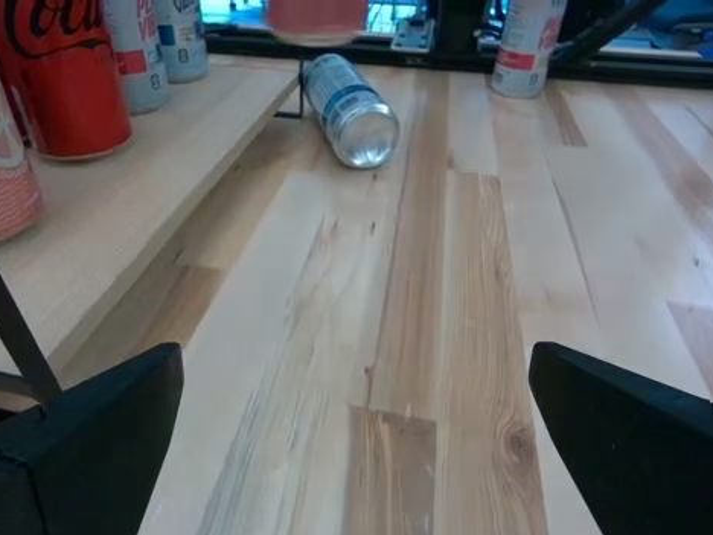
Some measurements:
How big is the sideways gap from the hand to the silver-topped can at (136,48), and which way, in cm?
Left by 14.6 cm.
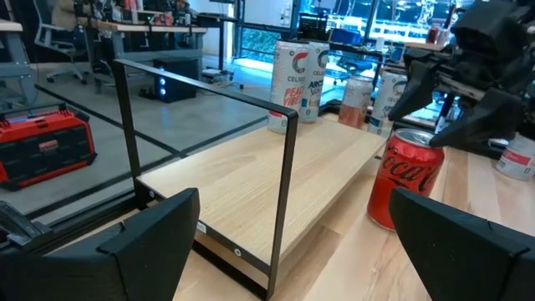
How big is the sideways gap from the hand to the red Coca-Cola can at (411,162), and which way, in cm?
Right by 15.4 cm.
